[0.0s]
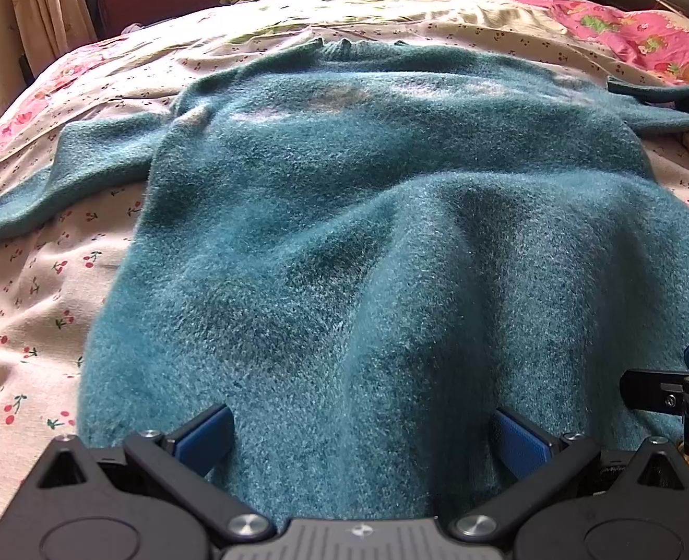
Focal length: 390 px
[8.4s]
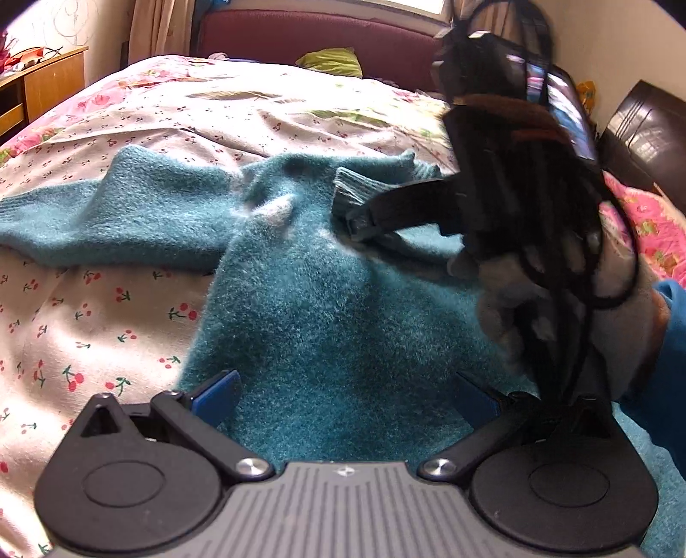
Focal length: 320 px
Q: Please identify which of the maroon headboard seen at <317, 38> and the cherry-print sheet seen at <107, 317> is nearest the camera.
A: cherry-print sheet
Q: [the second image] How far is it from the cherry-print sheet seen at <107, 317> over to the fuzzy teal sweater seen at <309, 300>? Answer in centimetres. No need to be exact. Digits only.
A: 13
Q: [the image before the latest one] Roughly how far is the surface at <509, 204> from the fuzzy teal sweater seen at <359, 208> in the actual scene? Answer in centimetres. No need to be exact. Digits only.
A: 8
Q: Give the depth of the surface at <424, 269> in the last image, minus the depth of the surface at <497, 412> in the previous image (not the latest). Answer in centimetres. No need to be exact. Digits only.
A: 11
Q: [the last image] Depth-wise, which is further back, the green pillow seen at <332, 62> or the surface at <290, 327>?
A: green pillow seen at <332, 62>
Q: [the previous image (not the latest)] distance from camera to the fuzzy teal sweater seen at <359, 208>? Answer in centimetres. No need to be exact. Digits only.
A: 22
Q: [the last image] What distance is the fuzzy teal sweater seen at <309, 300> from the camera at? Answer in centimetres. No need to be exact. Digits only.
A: 19
